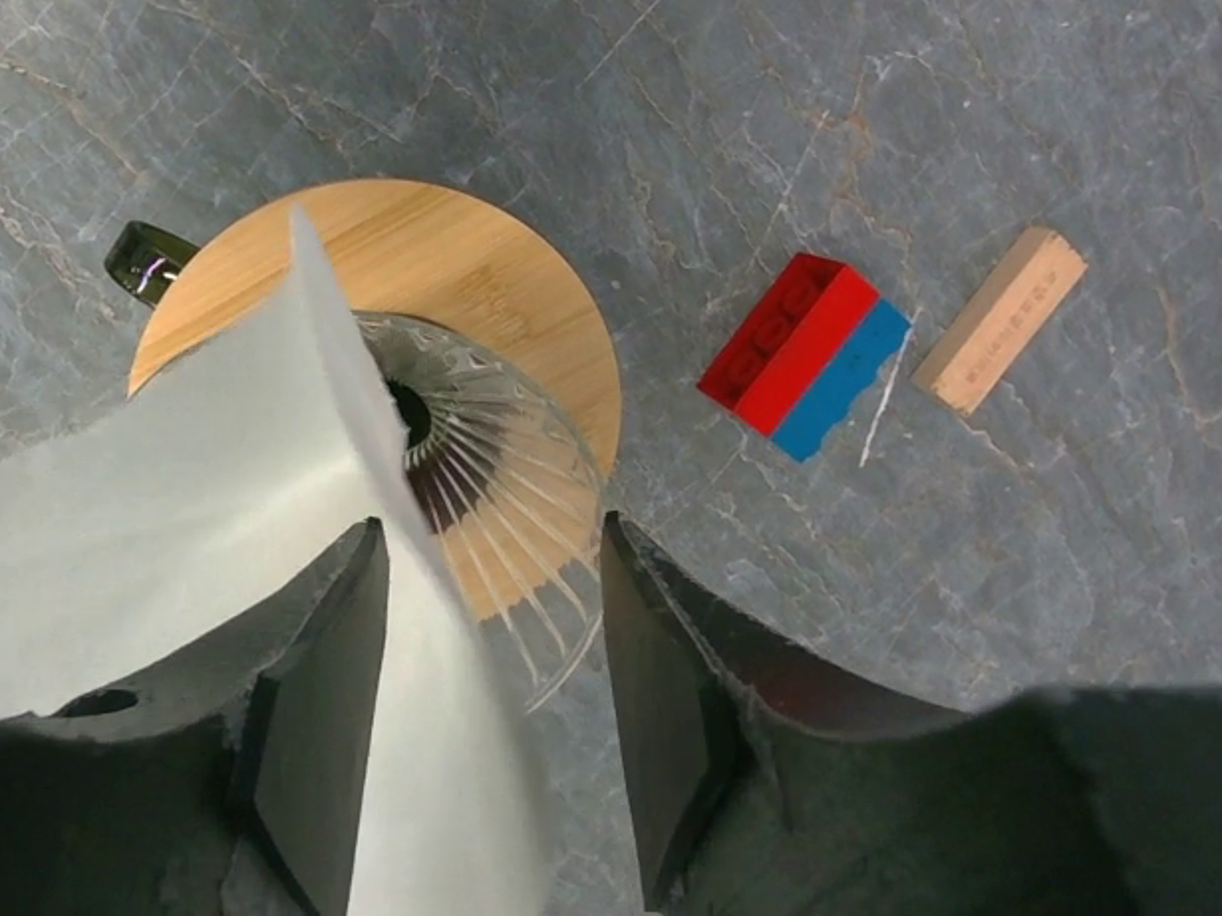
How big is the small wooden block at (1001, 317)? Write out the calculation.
Real size ≈ 7.5 cm
Endpoints: (938, 399), (1063, 239)
Size in pixels = √((1063 − 938)² + (399 − 239)²) = 203 px
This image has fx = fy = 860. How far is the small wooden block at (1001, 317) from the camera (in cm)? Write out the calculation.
Depth = focal length × real size ÷ size in pixels = 860 × 7.5 ÷ 203 = 31.8 cm
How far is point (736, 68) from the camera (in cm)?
29.3
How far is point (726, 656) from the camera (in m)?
0.087
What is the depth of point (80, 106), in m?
0.255
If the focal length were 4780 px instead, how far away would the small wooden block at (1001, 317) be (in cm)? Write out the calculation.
Depth = focal length × real size ÷ size in pixels = 4780 × 7.5 ÷ 203 = 176.6 cm
